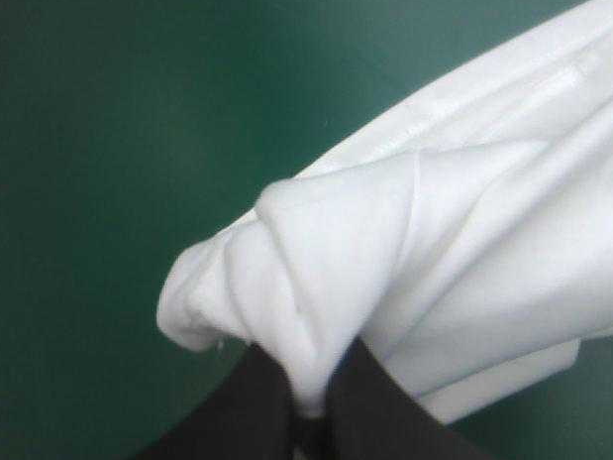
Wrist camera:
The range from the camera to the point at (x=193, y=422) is 71 millimeters.
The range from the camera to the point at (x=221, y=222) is 236 millimeters.
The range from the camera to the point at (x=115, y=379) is 242 millimeters.
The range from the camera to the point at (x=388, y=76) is 222 millimeters.
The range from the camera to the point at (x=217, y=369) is 227 millimeters.
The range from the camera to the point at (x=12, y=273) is 270 millimeters.
